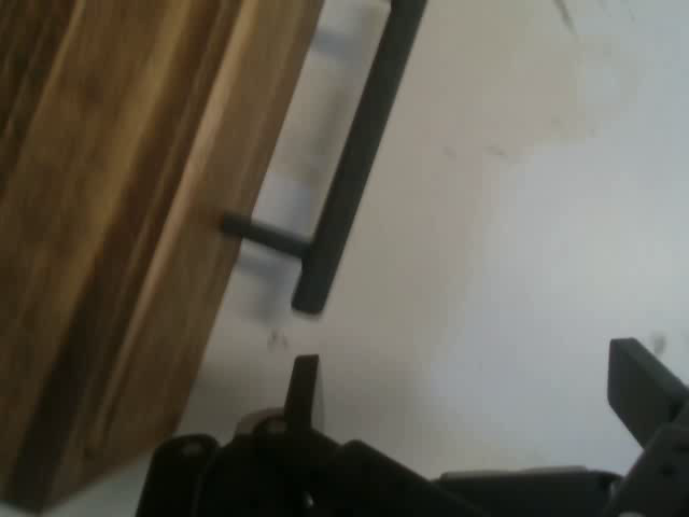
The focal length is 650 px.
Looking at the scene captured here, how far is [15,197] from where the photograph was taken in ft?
0.710

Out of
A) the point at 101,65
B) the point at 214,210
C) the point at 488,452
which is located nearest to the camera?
the point at 101,65

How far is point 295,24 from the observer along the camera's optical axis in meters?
0.306

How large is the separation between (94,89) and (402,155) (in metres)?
0.177

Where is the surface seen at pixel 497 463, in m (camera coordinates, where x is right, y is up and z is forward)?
(0.079, -0.107, 0.341)

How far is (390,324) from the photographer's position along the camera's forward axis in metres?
0.346

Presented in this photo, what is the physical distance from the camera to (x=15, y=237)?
0.216 metres

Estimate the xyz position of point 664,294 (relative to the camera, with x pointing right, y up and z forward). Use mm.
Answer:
(168, -19, 345)

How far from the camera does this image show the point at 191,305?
0.286 m

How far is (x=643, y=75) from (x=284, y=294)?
226 millimetres

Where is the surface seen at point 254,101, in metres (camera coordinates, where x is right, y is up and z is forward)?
(-0.038, 0.066, 0.276)

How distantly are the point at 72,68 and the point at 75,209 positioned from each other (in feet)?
0.153

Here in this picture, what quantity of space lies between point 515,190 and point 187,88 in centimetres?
19.4

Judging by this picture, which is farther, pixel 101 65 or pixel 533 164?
pixel 533 164

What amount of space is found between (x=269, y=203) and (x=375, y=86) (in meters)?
0.092

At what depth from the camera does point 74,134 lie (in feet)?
0.712

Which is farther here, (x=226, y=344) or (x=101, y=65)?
(x=226, y=344)

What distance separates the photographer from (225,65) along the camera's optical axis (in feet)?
0.749

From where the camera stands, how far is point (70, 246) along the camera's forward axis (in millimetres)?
217

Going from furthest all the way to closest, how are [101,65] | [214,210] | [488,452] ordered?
[488,452] > [214,210] > [101,65]

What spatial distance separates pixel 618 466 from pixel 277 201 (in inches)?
8.88

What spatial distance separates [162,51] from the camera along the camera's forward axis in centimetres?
21.9

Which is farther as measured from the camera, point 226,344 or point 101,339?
point 226,344
